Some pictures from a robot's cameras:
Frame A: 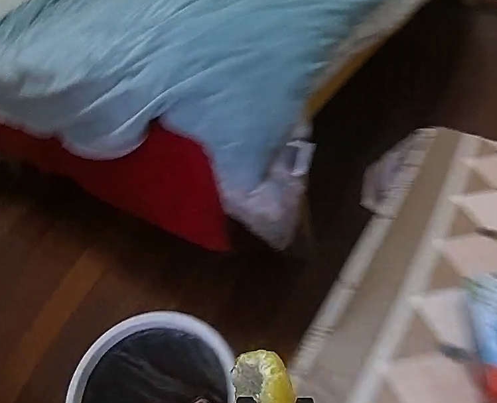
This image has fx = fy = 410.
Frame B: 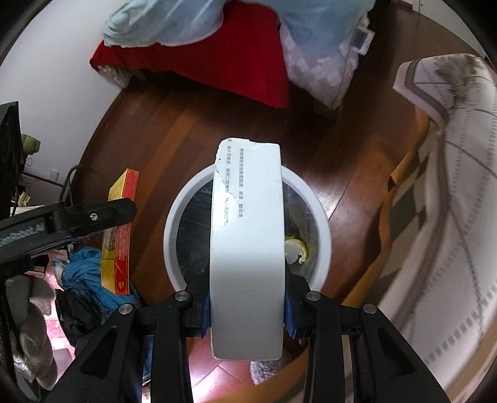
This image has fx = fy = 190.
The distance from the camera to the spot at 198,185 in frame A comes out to 73.4 centimeters.
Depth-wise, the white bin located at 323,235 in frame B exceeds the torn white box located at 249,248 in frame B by 12.5 centimeters.
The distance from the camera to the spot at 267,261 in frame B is 8.9 centimeters.
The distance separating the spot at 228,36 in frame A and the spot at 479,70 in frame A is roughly 125.9 centimeters.
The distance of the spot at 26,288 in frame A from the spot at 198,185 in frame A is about 71.8 centimeters.
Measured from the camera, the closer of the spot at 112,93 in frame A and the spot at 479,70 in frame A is the spot at 112,93 in frame A.
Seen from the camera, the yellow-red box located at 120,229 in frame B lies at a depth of 12.1 centimeters.
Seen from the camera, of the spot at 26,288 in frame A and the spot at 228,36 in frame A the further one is the spot at 26,288 in frame A.
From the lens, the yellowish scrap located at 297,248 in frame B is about 36.7 centimeters away.
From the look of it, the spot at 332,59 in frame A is 56.6 centimeters from the camera.
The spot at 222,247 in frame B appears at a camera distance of 9.0 centimeters.
